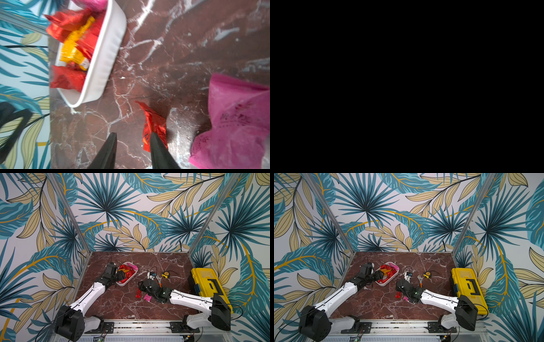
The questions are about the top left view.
> Hey, is the hand aimed at the red tea bag located at (155,124) to within about 0.78 inches?
No
> Does the hand's line of travel pass the pink tea bag located at (236,124) at a distance of 2 inches or less?
No
> What is the projected distance from the fingertips to the red tea bag located at (155,124) along the approach direction?
Roughly 1.5 inches ahead of the tips.
